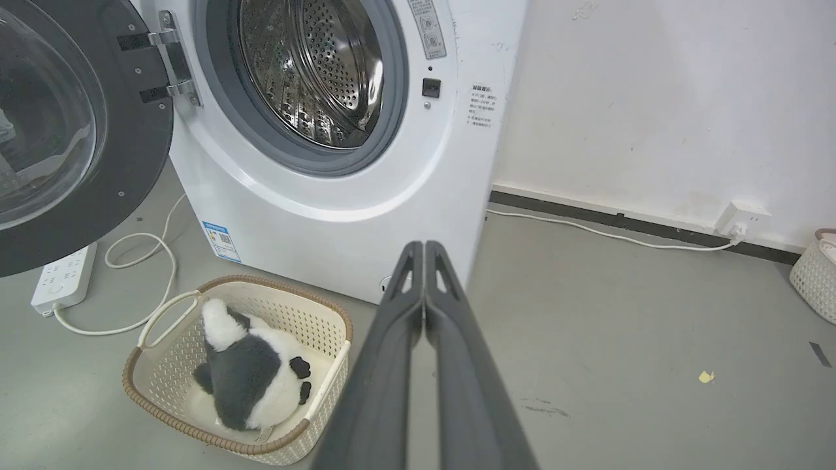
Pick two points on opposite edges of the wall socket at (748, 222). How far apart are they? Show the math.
Real span: about 11.7 cm
Edge pixels: (721, 215), (765, 227)
Apparent span = sqrt((765 - 721)^2 + (227 - 215)^2) = 46 px
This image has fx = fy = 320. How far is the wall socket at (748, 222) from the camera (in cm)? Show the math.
Distance from the camera = focal length * real span / apparent span = 320 * 11.7 / 46 = 81.4 cm
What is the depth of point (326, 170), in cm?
53.3
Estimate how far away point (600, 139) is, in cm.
85.9
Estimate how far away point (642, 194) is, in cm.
91.3
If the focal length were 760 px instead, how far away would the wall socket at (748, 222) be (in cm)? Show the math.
Distance from the camera = focal length * real span / apparent span = 760 * 11.7 / 46 = 193.3 cm
